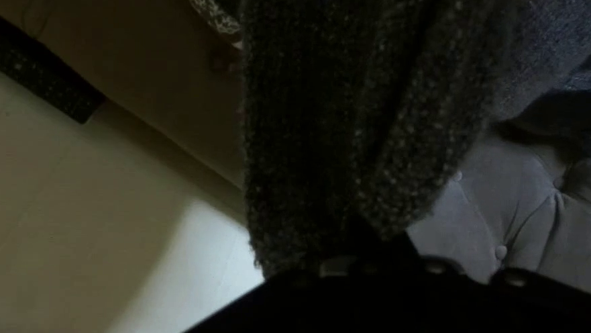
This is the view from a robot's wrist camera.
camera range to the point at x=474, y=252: 71.9 cm
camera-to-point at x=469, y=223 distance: 72.8 cm
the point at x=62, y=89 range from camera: 54.7 cm
